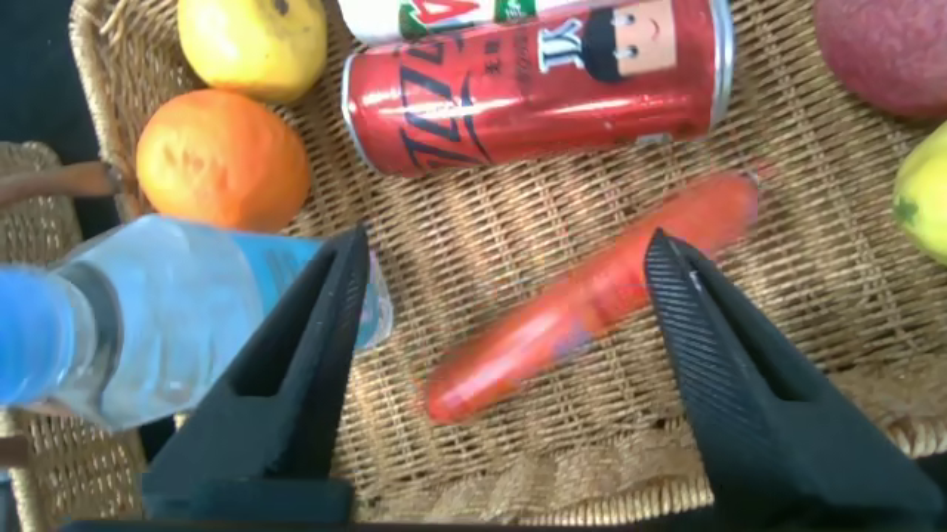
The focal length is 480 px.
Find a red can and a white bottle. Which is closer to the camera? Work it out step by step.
Red can: at (600, 76), depth ≈ 17.4 cm
White bottle: at (129, 324), depth ≈ 12.1 cm
Comparison: 12.1 < 17.4
Closer to the camera: white bottle
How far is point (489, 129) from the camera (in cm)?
19.3
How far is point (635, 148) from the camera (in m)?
0.23
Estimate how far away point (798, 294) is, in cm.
20.3
